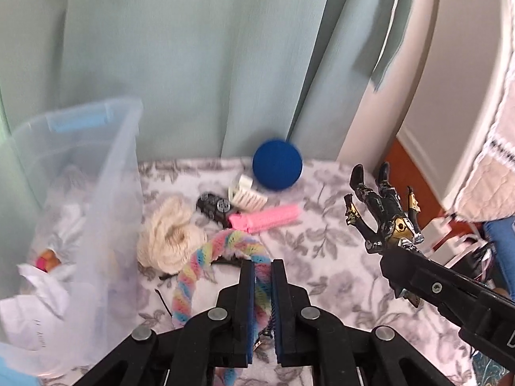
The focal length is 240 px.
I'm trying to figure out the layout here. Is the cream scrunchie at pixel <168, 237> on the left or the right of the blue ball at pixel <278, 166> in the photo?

left

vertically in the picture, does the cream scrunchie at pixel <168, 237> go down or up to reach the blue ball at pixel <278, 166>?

up

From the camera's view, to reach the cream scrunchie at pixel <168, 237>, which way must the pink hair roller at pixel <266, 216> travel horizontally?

left

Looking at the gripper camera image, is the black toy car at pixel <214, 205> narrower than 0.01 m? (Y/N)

N

